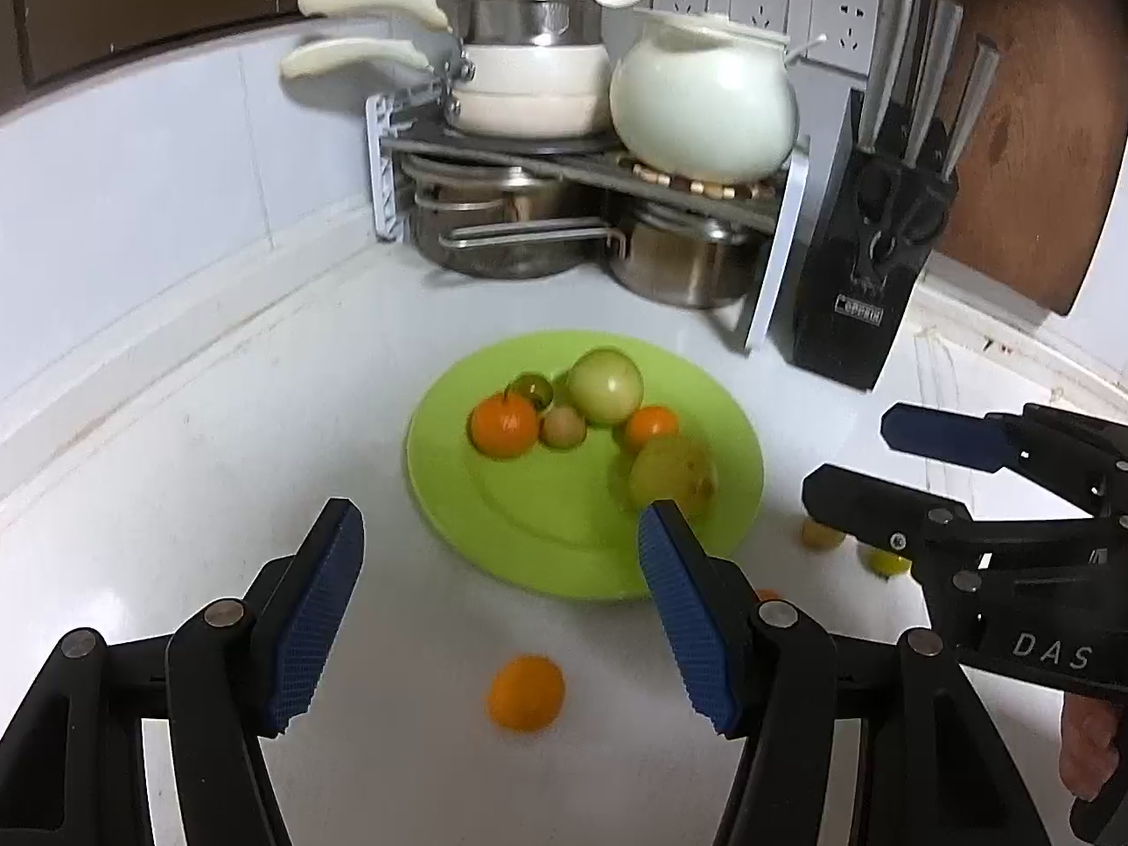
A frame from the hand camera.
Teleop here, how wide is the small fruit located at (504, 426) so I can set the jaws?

about 4.2 centimetres

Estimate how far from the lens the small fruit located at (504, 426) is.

about 31.5 centimetres

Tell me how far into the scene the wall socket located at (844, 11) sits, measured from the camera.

about 35.6 centimetres

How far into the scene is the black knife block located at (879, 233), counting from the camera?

about 31.2 centimetres

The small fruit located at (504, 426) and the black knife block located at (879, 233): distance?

about 30.4 centimetres

